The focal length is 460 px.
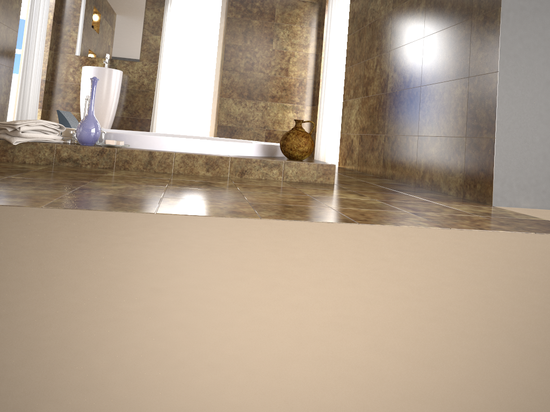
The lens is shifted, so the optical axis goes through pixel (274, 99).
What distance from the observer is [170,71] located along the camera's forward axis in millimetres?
5897

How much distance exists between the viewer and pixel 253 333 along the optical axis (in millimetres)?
631

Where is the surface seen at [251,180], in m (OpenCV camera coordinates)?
(-0.14, 0.48, 2.72)

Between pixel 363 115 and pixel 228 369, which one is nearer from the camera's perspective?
pixel 228 369

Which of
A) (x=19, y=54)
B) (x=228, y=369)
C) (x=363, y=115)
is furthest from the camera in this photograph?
(x=19, y=54)

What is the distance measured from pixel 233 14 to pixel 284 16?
695 millimetres

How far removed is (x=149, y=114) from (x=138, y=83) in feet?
1.35

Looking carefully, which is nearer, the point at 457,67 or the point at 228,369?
the point at 228,369

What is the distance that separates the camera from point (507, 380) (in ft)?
1.84

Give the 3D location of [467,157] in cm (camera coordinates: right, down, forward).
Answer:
(112, 34, 269)

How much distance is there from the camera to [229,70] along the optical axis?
19.9 ft

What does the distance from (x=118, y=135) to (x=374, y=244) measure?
2078mm

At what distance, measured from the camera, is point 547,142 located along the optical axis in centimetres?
251

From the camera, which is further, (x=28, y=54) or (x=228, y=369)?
(x=28, y=54)

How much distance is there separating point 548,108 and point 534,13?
0.53 metres

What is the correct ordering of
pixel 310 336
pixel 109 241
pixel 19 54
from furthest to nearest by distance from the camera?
pixel 19 54
pixel 109 241
pixel 310 336

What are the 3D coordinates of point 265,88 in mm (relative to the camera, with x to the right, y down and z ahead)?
(-124, -147, 6145)

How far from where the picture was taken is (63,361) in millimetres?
519

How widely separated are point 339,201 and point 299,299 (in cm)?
132

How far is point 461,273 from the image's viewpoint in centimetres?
103

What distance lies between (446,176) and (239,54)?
3.73 meters

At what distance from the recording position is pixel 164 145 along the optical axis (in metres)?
2.88

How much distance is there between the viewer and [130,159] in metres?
2.72
